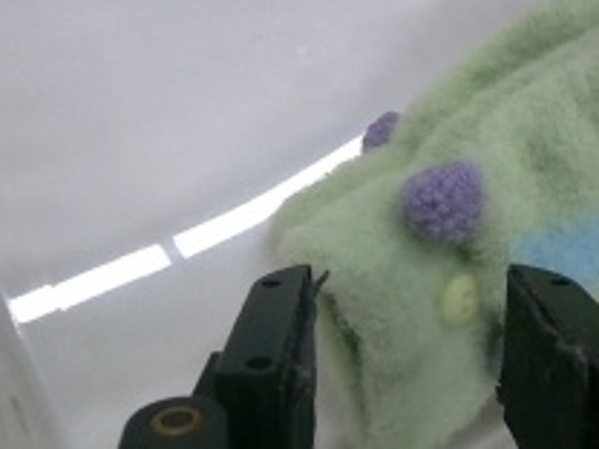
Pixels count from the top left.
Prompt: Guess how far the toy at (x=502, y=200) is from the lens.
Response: Its depth is about 0.122 m.

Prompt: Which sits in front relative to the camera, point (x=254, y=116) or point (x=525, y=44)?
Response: Point (x=525, y=44), it seems.

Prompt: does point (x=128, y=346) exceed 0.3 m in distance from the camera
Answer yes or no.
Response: no

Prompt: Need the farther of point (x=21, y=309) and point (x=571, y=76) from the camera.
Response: That would be point (x=21, y=309).

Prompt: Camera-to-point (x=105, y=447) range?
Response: I'd estimate 0.142 m.

